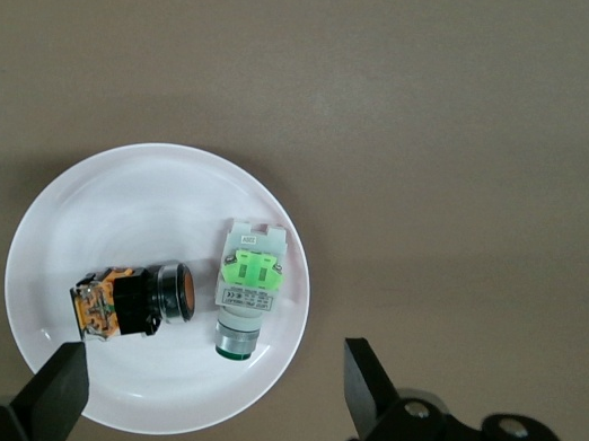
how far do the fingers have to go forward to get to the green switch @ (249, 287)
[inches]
3.6 inches.
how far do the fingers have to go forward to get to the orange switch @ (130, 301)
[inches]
3.4 inches.
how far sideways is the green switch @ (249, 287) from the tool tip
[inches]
Right: 0.6 inches.
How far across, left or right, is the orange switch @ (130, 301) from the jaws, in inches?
Left: 2.1 inches.
